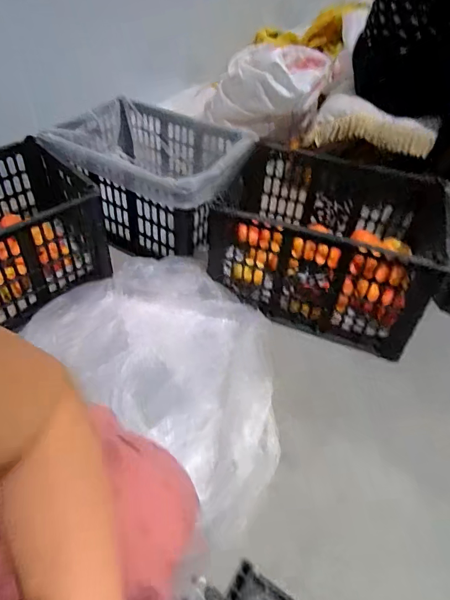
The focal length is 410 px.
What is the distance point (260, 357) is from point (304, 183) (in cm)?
46.6

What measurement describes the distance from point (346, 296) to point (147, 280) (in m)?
0.441

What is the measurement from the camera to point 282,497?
745 mm

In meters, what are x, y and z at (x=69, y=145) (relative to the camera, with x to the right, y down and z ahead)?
(-0.375, -0.376, 0.938)

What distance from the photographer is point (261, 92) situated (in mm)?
1174

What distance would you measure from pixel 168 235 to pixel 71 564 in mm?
774

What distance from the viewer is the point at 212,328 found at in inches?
37.44

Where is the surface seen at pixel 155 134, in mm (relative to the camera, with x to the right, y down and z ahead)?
(-206, -497, 1171)

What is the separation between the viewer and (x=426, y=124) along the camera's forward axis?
109.7 centimetres

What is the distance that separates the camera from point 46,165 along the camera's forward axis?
93.8cm

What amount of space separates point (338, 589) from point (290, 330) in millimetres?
467

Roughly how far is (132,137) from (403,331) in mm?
932

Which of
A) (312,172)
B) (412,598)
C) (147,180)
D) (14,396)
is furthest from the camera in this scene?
(312,172)

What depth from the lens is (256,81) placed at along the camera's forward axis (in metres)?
1.177

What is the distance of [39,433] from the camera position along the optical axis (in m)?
0.312

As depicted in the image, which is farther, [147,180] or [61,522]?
[147,180]

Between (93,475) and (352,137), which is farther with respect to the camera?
(352,137)

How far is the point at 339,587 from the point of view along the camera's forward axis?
66.3 cm

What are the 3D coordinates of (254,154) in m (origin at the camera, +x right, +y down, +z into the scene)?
(0.073, -0.374, 1.024)

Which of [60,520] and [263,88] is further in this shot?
[263,88]

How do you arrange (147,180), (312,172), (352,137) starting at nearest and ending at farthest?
(147,180) → (312,172) → (352,137)

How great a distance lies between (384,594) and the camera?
2.206ft

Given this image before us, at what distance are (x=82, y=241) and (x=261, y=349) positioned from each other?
18.88 inches
